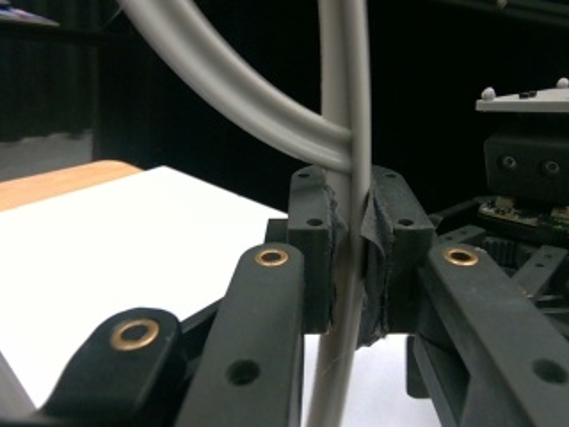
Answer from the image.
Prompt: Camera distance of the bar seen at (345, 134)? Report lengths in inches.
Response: Around 3.8 in.

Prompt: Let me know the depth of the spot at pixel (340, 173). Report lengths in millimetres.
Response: Maybe 101 mm.

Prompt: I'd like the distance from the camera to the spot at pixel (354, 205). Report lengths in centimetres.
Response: 10.0 cm or so.

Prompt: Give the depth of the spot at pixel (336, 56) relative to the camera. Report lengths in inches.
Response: Approximately 3.6 in.

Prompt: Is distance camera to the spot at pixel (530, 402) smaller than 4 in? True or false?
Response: True

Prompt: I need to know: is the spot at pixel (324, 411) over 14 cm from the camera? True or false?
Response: False

